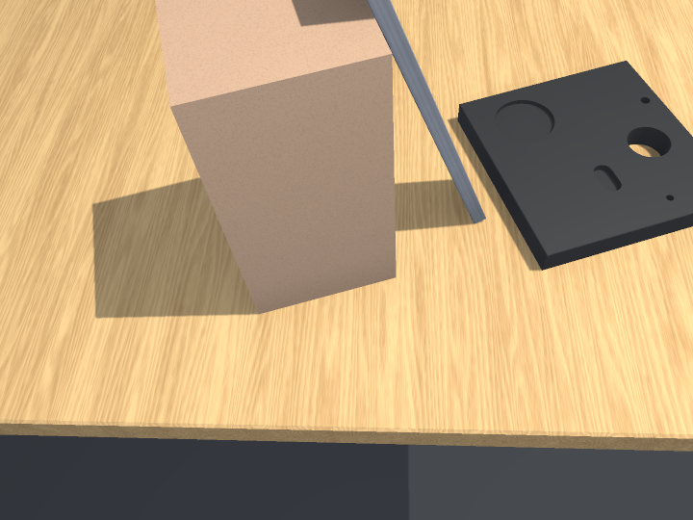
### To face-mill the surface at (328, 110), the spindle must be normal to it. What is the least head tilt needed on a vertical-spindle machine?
90 deg

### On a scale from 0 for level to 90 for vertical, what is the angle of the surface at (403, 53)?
90 deg

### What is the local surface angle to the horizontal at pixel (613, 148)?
0 deg

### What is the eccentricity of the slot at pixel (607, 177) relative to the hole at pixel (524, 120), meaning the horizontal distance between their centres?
3 inches

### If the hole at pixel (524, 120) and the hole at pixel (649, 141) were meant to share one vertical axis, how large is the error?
4 inches

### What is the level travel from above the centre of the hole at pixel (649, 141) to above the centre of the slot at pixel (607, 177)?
2 inches

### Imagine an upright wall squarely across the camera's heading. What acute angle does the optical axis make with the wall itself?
34 deg

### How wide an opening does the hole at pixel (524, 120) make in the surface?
2 inches

